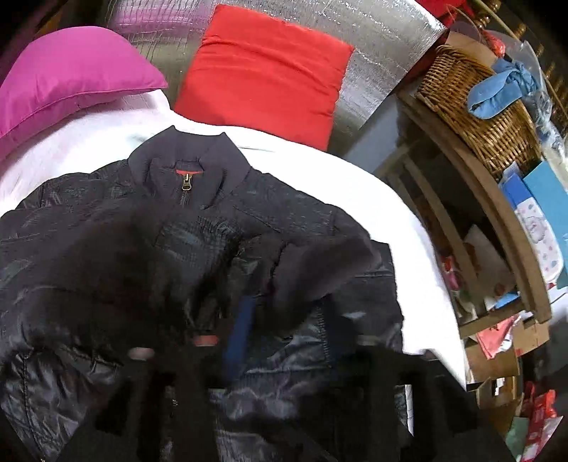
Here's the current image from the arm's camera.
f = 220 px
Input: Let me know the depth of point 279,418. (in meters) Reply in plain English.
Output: Point 279,418 appears at a camera distance of 0.143 m.
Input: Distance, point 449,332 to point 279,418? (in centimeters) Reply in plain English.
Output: Measured point to point, point 449,332 and point 279,418 are 41.9 cm apart.
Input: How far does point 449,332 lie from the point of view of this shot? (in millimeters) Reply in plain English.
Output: In this image, the depth of point 449,332 is roughly 347 mm.
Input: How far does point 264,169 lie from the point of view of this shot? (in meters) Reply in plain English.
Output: From where the picture was taken, point 264,169 is about 0.342 m away.
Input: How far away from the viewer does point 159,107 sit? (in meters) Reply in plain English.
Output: Seen from the camera, point 159,107 lies at a depth of 0.272 m.
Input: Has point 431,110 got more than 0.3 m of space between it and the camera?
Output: yes
